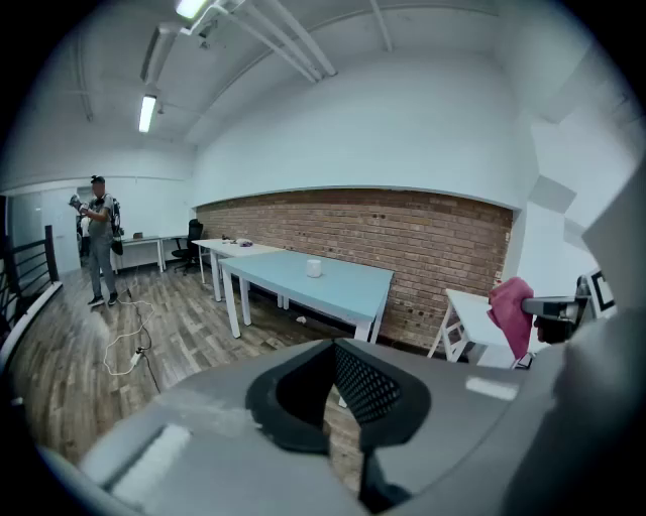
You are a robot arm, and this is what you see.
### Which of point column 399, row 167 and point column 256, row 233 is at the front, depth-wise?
point column 399, row 167

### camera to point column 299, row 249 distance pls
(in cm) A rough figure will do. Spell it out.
one hundred sixty-one centimetres

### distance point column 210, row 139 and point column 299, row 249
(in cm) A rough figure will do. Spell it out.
three hundred twenty-seven centimetres

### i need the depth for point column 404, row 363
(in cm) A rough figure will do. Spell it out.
six centimetres

